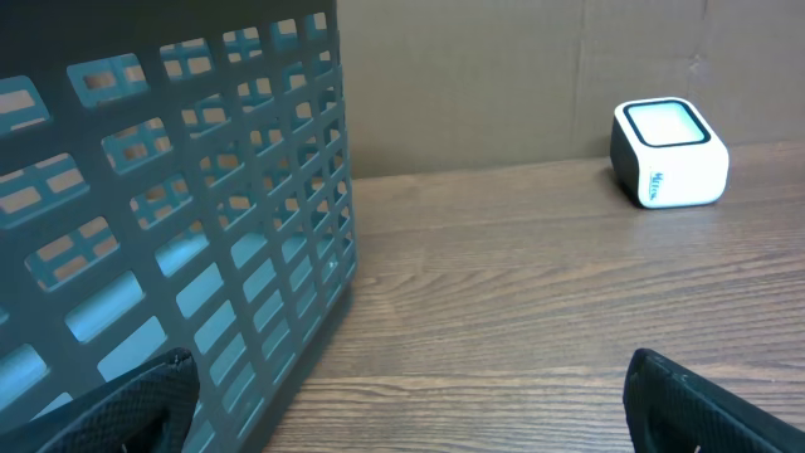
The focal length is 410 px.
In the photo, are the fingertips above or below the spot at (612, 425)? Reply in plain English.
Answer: In the photo, the fingertips are above the spot at (612, 425).
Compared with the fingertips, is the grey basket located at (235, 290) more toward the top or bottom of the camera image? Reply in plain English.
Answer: The grey basket located at (235, 290) is nearer the top of the camera image than the fingertips.
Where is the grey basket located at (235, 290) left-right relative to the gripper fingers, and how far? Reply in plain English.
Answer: The left/right gap between the gripper fingers and the grey basket measures 85 millimetres left.
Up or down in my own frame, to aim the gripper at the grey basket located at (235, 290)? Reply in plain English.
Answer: In the end effector's frame, pointing straight at the grey basket located at (235, 290) requires the gripper to move down.
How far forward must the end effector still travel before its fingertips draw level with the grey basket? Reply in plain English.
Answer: The forward distance from the fingertips along the gripper's pointing direction to the grey basket is 101 millimetres.
